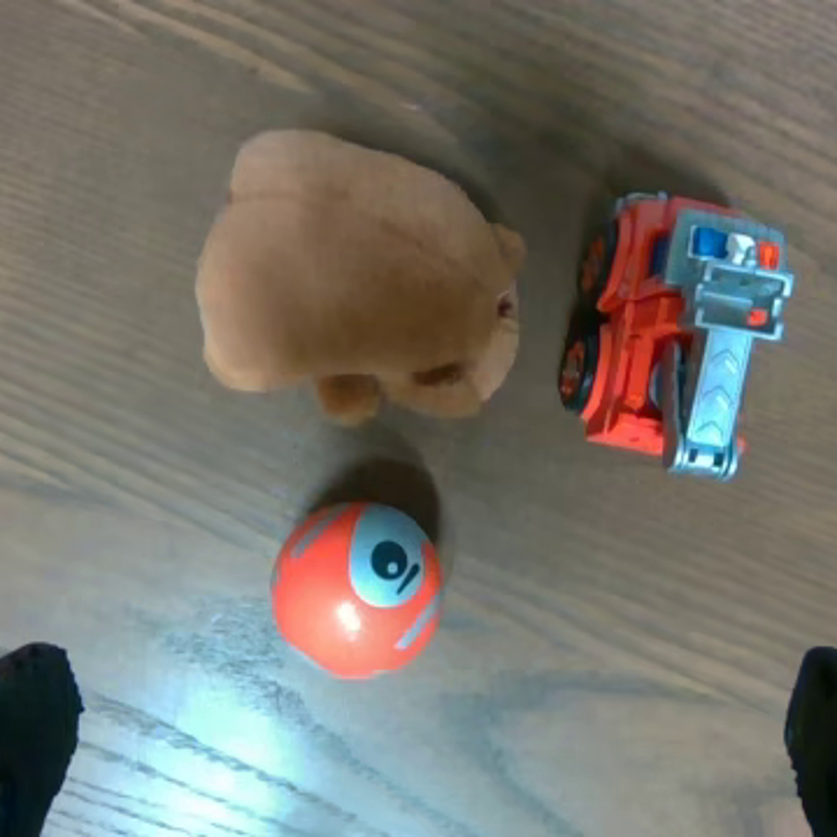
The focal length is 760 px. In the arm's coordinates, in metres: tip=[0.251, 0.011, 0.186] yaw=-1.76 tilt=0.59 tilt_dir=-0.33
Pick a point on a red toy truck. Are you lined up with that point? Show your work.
Red toy truck: at (673, 326)
Spot straight below the gripper: (375, 584)
Gap right in the image ≈ 0.093 m
Gap up in the image ≈ 0.082 m
Image right, in the arm's axes = (cos(yaw), sin(yaw)) = (cos(-1.76), sin(-1.76)) = (-0.188, -0.982)
Image up, in the arm's axes = (-sin(yaw), cos(yaw)) = (0.982, -0.188)
Move = gap right * image right + gap up * image up = 0.093 * (-0.188, -0.982) + 0.082 * (0.982, -0.188) = (0.063, -0.107) m
Goal = tip + move = (0.251, 0.011) + (0.063, -0.107) = (0.314, -0.096) m
Distance to move = sqrt(0.063^2 + (-0.107)^2) = 0.124 m
Lined up (within 0.02 m)? 0.124 >= 0.02, so no
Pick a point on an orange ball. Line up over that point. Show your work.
Orange ball: at (359, 589)
Spot straight below the gripper: (375, 584)
Gap right in the image ≈ -0.006 m
Gap up in the image ≈ -0.002 m
Image right, in the arm's axes = (cos(yaw), sin(yaw)) = (cos(-1.76), sin(-1.76)) = (-0.188, -0.982)
Image up, in the arm's axes = (-sin(yaw), cos(yaw)) = (0.982, -0.188)
Move = gap right * image right + gap up * image up = -0.006 * (-0.188, -0.982) + (-0.002) * (0.982, -0.188) = (-0.001, 0.006) m
Goal = tip + move = (0.251, 0.011) + (-0.001, 0.006) = (0.250, 0.017) m
Distance to move = sqrt((-0.001)^2 + 0.006^2) = 0.006 m
Lined up to begin with (within 0.02 m)? 0.006 < 0.02, so yes
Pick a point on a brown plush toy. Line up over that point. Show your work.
Brown plush toy: at (347, 294)
Spot straight below the gripper: (375, 584)
Gap right in the image ≈ -0.011 m
Gap up in the image ≈ 0.083 m
Image right, in the arm's axes = (cos(yaw), sin(yaw)) = (cos(-1.76), sin(-1.76)) = (-0.188, -0.982)
Image up, in the arm's axes = (-sin(yaw), cos(yaw)) = (0.982, -0.188)
Move = gap right * image right + gap up * image up = -0.011 * (-0.188, -0.982) + 0.083 * (0.982, -0.188) = (0.084, -0.005) m
Goal = tip + move = (0.251, 0.011) + (0.084, -0.005) = (0.335, 0.006) m
Distance to move = sqrt(0.084^2 + (-0.005)^2) = 0.084 m
Lined up to begin with (within 0.02 m)? 0.084 >= 0.02, so no
